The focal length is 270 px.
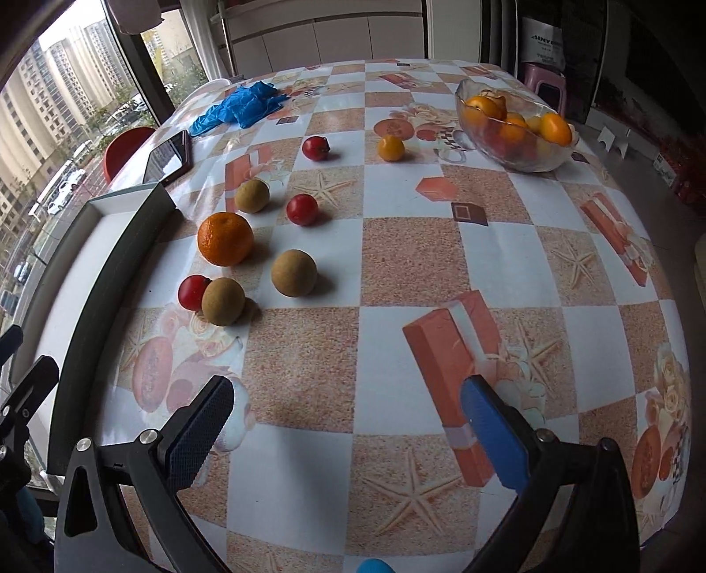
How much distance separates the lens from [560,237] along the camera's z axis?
15.2cm

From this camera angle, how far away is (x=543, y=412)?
0.11 meters

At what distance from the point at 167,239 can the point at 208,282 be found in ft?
0.32

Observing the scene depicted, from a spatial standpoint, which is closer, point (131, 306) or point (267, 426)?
point (267, 426)

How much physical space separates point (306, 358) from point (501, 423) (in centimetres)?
9.8

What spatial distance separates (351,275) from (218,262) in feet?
0.28

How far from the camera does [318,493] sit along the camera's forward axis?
0.10 metres

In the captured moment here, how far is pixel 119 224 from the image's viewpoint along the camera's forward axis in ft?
0.76

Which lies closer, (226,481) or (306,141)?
(226,481)

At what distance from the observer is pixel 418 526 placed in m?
0.09

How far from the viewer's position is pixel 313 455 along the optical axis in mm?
115

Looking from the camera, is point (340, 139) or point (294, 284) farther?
point (340, 139)

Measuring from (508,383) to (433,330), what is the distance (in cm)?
5.0

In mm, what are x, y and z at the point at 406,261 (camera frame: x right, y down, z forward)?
(36, -24, 157)

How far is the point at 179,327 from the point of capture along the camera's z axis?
0.519 feet

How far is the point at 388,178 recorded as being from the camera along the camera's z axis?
0.640 feet

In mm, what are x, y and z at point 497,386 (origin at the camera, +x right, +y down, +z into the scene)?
(77, 44, 118)

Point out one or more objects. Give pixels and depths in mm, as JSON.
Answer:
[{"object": "small yellow fruit", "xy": [391, 148], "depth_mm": 193}]
